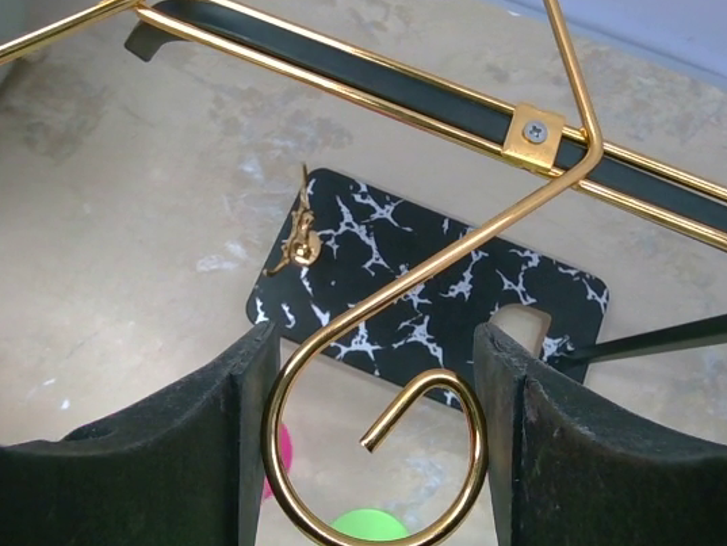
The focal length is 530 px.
farther from camera: the surface at (x=339, y=111) than the surface at (x=291, y=454)? Reply YES or NO. Answer: YES
How far back from the lens is the surface at (x=580, y=222)? I need it in cm. Number only. Answer: 45.1
Find the distance between the surface at (x=291, y=454) and the surface at (x=280, y=259). I need it in cm. Number only. Answer: 15.1
the camera and the surface at (x=90, y=113) more than 62 cm apart? Reply YES or NO. Answer: NO
How far back from the lens is the surface at (x=280, y=259)? I need it in cm. Number only. Answer: 42.8
What's the distance from my viewpoint to the surface at (x=382, y=397)? I need it in cm. Number only. Answer: 41.4
